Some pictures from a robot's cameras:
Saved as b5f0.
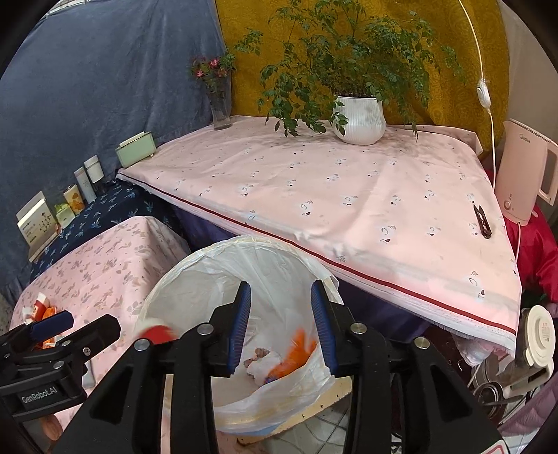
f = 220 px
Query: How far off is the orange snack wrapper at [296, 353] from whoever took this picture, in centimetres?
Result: 32.0 cm.
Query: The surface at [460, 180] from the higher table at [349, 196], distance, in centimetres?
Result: 29.8 cm.
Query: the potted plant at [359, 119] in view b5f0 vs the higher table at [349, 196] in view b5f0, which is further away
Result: The potted plant.
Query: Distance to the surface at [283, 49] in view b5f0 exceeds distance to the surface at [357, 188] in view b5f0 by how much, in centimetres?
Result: 30.3 cm.
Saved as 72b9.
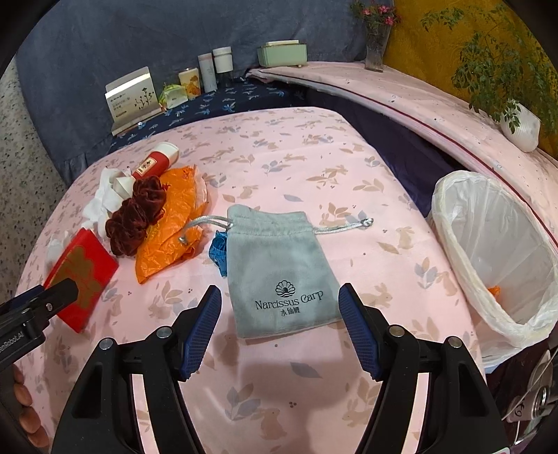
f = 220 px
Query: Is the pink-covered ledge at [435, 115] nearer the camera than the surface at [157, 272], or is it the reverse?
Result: The surface at [157, 272].
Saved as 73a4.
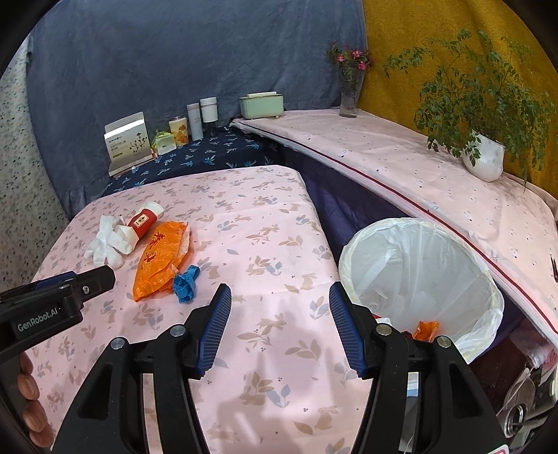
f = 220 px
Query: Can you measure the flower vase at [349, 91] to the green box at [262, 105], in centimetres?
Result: 48.9 cm.
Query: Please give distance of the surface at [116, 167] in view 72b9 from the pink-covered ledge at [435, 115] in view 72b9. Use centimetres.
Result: 63.4 cm.
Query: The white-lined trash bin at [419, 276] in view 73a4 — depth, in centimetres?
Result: 34.9 cm.
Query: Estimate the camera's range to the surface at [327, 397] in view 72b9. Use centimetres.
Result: 10.2 cm.
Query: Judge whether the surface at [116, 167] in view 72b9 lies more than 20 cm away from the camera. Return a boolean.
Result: True
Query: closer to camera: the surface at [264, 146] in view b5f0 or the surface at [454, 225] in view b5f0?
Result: The surface at [454, 225] in view b5f0.
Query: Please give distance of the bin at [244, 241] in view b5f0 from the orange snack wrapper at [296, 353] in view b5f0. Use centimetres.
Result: 20.2 cm.
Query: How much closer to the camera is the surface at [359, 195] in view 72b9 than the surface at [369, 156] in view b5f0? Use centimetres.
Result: 25.3 cm.
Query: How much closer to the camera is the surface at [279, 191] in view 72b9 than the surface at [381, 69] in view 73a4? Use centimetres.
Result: 55.3 cm.
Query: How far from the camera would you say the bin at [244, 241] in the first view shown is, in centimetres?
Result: 31.3 cm.
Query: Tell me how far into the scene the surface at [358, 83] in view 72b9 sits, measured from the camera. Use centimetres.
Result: 40.9 cm.
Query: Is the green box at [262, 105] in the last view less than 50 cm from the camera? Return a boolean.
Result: False
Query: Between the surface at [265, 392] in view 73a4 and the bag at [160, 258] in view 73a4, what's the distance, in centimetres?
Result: 20.0 cm.
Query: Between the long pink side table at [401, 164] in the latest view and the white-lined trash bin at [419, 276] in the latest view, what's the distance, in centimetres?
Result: 28.0 cm.
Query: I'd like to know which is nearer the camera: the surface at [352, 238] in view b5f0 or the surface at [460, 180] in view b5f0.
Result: The surface at [352, 238] in view b5f0.
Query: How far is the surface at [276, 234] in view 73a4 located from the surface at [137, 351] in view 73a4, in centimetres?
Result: 26.7 cm.
